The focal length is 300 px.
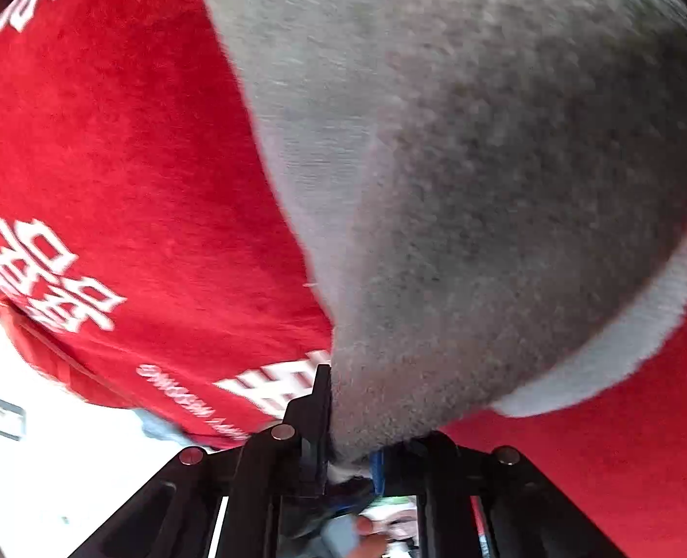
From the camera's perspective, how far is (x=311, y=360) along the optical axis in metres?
0.563

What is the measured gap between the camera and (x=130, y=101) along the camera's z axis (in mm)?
179

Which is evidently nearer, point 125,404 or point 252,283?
point 252,283

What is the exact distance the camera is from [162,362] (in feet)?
1.518

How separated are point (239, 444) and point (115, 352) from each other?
1.760ft

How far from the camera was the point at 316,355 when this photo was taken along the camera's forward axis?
0.557 metres

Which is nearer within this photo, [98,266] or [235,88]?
[235,88]

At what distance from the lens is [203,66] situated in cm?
18.9

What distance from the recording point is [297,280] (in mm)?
406

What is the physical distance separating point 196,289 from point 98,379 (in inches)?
15.89

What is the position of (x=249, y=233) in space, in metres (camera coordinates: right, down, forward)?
(-0.105, -0.052, 0.323)

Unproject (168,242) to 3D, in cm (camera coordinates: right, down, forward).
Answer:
(-19.9, -4.4, 29.9)

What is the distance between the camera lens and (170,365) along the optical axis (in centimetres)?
47.6

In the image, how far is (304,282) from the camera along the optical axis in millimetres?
415

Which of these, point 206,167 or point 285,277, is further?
point 285,277

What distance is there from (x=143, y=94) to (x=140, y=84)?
0.037 ft

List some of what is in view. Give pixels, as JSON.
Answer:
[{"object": "grey garment", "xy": [476, 185]}, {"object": "white band", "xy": [622, 351]}]

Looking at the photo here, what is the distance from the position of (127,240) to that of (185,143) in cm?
14.4
